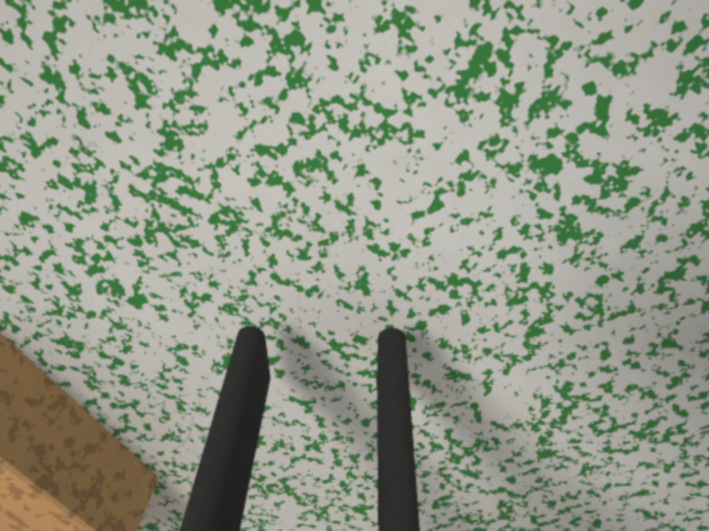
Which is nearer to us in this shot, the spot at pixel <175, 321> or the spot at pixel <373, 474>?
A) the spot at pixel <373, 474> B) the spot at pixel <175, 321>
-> B) the spot at pixel <175, 321>
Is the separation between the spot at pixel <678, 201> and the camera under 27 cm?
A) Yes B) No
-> A) Yes
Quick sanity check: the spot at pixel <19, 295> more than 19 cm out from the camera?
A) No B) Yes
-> A) No
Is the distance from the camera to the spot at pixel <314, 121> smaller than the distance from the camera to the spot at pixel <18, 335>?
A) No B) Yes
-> B) Yes
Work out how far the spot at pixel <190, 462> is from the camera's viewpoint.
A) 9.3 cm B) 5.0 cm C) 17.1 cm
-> C) 17.1 cm
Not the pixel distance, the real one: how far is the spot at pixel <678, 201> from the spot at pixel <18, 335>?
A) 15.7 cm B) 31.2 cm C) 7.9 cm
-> A) 15.7 cm
